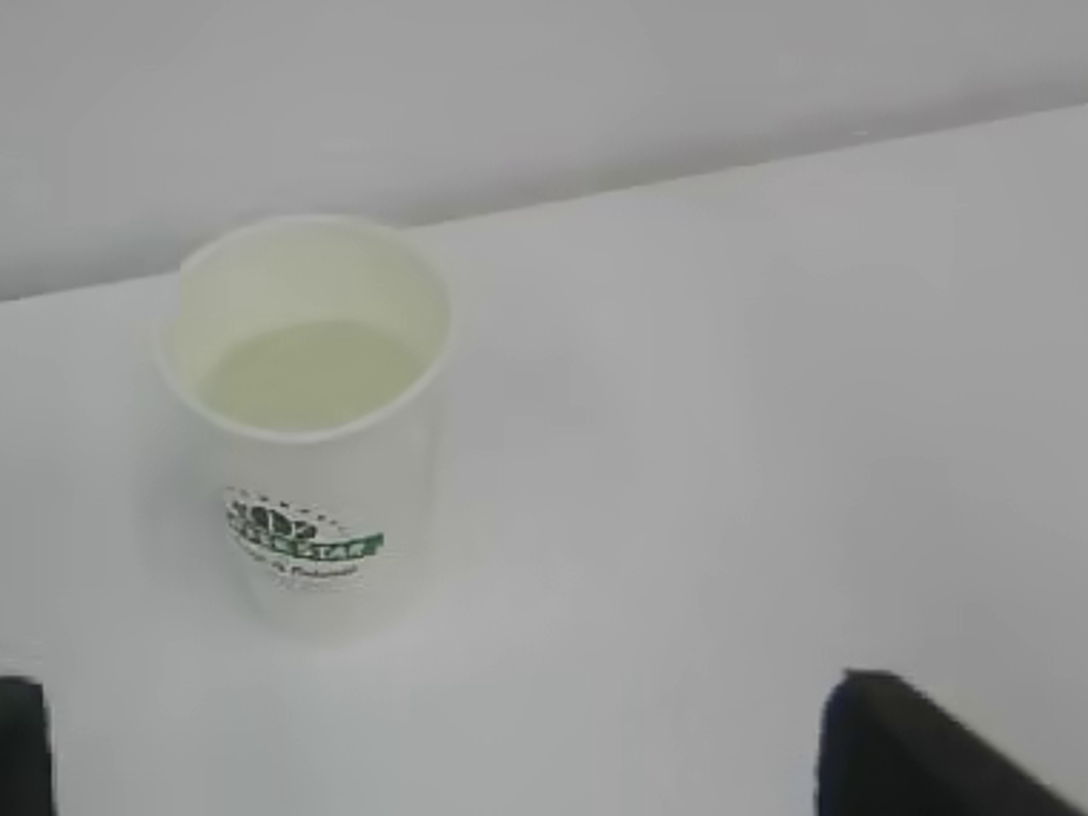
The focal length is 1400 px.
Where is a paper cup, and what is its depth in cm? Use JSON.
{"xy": [304, 342], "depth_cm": 42.3}
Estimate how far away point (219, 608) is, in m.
0.45
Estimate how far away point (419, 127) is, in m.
0.57
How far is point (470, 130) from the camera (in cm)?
58.2
